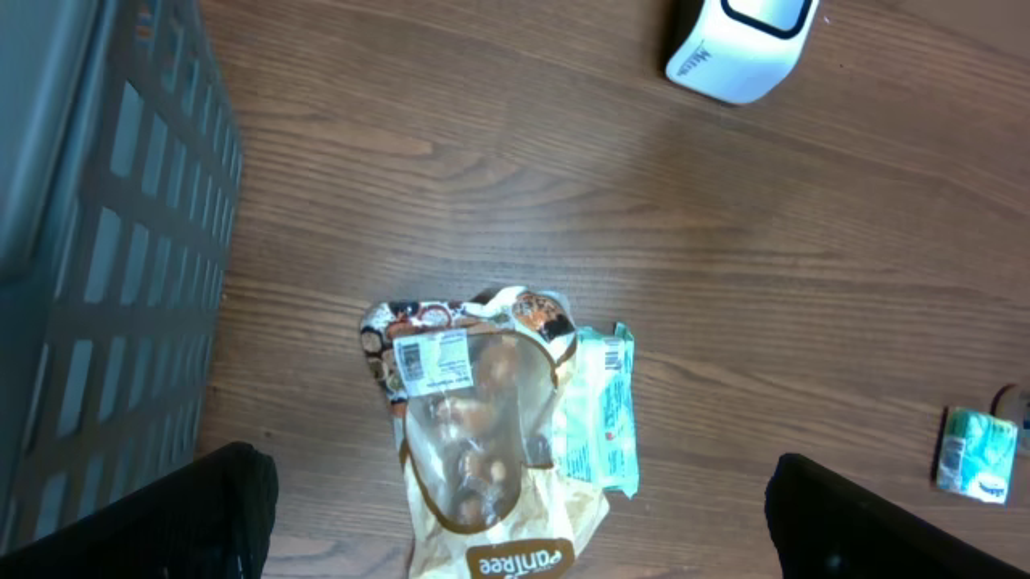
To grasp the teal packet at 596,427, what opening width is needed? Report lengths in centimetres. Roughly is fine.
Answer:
About 6 cm, judging by the image.
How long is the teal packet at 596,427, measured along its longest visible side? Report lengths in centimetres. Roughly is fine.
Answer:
It's 11 cm long.
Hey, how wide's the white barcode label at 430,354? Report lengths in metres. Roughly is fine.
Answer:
Probably around 0.05 m.
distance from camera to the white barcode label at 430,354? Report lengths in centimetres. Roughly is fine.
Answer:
Looks like 34 cm.
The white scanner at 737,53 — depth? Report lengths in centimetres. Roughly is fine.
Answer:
It's roughly 39 cm from the lens.
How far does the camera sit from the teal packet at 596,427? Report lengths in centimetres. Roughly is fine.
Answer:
Roughly 37 cm.
